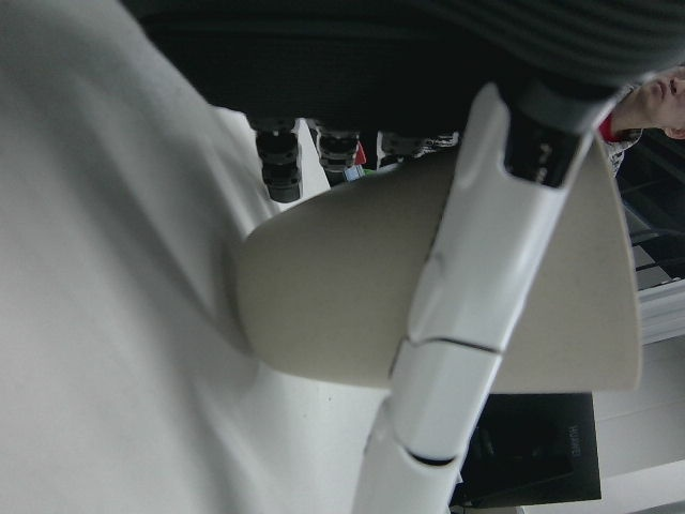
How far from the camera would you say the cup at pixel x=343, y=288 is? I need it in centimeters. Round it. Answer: 11cm
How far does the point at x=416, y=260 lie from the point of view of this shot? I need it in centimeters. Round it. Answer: 10cm
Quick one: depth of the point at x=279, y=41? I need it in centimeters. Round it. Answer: 8cm
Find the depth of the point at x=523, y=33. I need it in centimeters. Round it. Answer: 6cm
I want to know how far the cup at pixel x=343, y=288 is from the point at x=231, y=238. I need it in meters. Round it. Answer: 0.08m
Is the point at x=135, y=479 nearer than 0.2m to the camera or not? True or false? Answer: True
